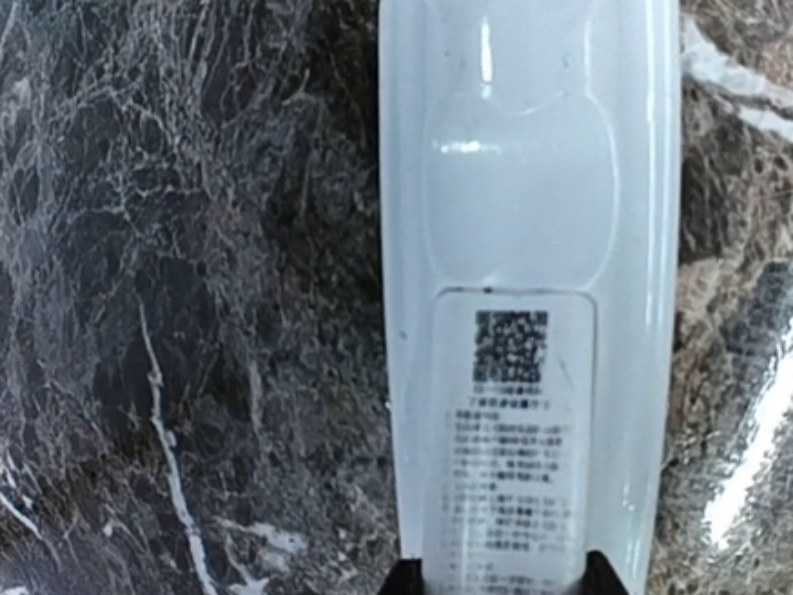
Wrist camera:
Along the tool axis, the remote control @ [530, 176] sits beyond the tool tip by 2.4 cm.
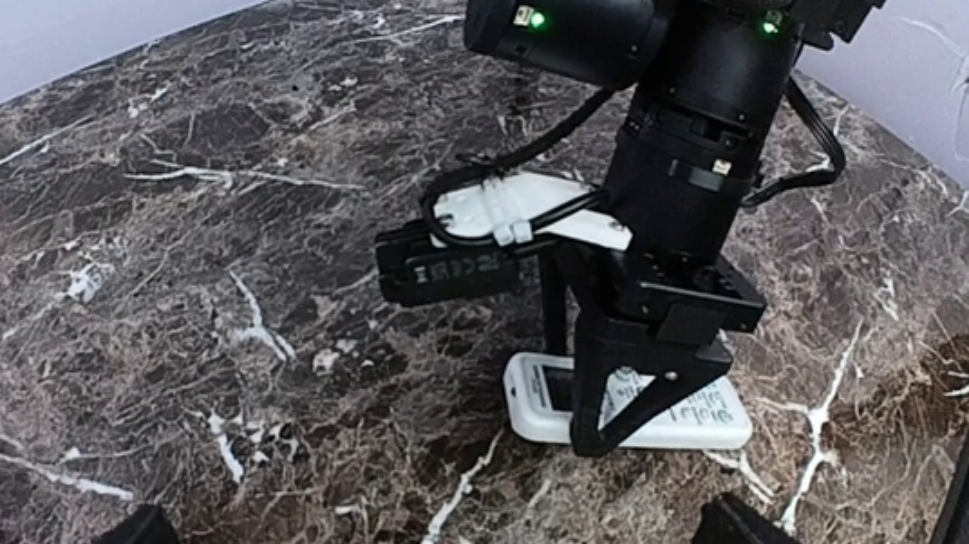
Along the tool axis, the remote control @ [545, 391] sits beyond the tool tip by 15.4 cm.
